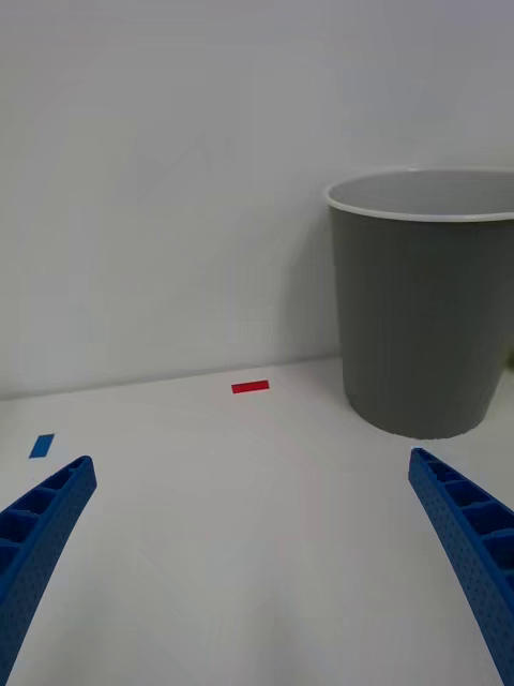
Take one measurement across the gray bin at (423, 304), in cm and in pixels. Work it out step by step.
Actual size ≈ 29.0 cm
Edge pixels: (419, 170), (419, 440)
Apparent size = 440 − 170 = 270 px
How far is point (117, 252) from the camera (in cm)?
46.5
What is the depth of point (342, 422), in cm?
46.3
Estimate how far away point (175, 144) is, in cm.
41.7
